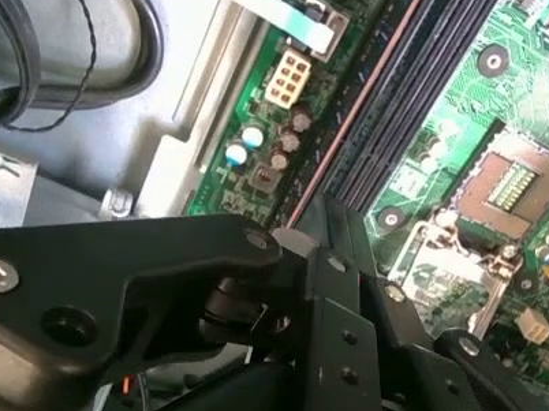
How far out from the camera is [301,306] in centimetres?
10.0

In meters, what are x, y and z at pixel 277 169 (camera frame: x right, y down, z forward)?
(0.002, -0.014, 0.216)

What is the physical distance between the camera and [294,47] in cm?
19.4

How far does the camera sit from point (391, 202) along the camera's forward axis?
0.229 metres

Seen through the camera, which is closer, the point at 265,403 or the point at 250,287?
the point at 265,403

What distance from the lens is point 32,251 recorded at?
0.259ft

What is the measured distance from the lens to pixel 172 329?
10.1 centimetres

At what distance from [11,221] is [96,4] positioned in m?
0.088

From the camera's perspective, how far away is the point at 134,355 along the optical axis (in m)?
0.093

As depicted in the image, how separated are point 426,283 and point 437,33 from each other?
112 mm

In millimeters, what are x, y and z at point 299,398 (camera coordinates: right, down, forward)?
(4, 27, 74)

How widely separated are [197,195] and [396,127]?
0.087 m

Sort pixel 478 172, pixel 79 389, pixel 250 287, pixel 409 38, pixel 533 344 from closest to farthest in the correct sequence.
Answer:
pixel 79 389 < pixel 250 287 < pixel 409 38 < pixel 478 172 < pixel 533 344

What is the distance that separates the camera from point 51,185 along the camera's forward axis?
0.237 metres

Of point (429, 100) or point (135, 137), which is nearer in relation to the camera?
point (429, 100)

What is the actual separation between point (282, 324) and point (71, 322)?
0.045 metres

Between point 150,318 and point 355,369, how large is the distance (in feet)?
0.120

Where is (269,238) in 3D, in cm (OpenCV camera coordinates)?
(-0.1, 0.7, 11.6)

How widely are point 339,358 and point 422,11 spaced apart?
14.7 centimetres

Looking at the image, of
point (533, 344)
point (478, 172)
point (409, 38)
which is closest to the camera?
point (409, 38)

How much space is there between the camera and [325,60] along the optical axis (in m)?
0.197

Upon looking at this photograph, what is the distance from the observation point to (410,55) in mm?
198

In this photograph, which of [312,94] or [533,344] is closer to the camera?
[312,94]
